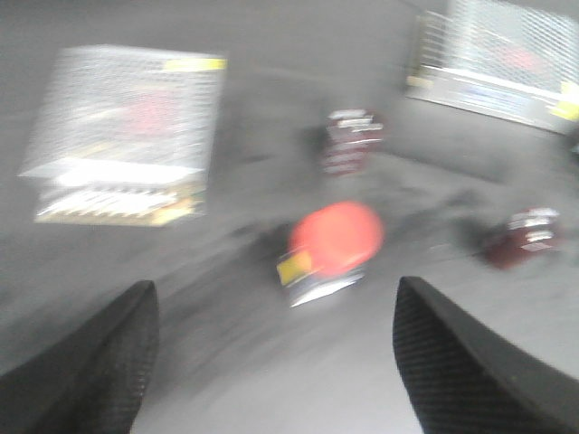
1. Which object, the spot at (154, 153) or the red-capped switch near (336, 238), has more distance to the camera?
spot at (154, 153)
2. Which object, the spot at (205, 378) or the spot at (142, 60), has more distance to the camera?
spot at (142, 60)
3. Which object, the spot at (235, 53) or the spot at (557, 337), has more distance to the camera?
spot at (235, 53)
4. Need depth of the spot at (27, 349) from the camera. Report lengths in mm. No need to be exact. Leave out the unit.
281
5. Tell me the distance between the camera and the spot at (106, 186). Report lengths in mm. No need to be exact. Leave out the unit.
295
